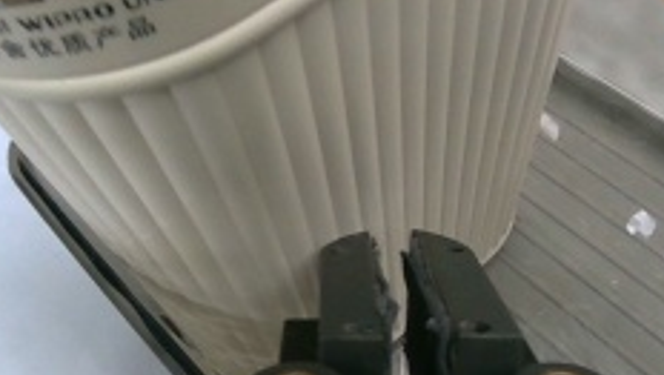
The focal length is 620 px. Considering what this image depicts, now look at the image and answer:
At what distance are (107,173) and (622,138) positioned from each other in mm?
163

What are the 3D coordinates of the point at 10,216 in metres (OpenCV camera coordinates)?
(-0.104, 0.009, 0.201)

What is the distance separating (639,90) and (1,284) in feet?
0.667

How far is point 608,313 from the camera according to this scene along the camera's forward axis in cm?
15.9

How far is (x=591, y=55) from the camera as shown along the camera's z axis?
0.200 meters

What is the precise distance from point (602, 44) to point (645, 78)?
0.017m

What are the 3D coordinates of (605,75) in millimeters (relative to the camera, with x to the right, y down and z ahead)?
(86, -35, 199)

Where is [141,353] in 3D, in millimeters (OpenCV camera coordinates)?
(-53, 46, 169)

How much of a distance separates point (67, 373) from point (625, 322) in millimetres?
151

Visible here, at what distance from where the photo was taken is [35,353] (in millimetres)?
173

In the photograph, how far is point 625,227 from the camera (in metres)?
0.172

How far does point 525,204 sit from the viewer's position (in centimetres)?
18.0

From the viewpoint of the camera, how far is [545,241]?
172mm

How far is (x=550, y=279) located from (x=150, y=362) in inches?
4.40

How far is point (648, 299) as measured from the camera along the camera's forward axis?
0.160m

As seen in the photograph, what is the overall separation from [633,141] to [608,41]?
1.24 inches

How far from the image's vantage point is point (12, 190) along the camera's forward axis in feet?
0.678

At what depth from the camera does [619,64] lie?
19.4 centimetres
